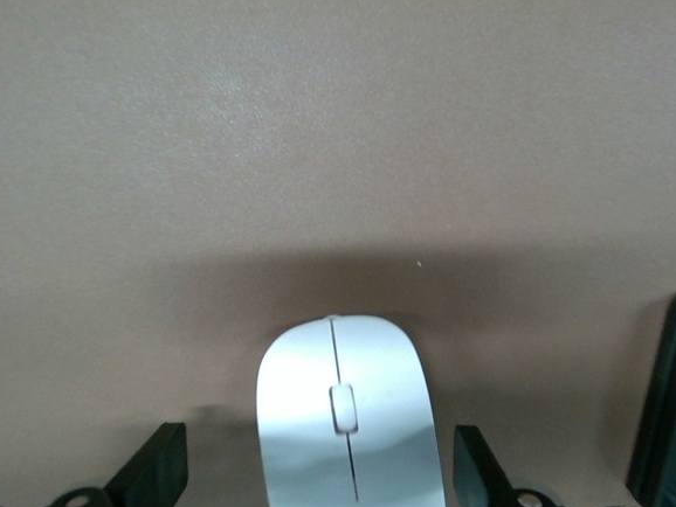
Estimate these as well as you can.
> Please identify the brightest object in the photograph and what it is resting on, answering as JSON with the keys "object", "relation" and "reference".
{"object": "computer mouse", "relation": "on", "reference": "beige-brown surface"}
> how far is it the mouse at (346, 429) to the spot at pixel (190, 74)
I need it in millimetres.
126 millimetres.
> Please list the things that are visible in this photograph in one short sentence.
A silver-white computer mouse, two black gripper fingers and a partly visible dark object at the right edge are seen against a plain beige-brown surface.
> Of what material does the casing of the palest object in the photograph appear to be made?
Smooth plastic.
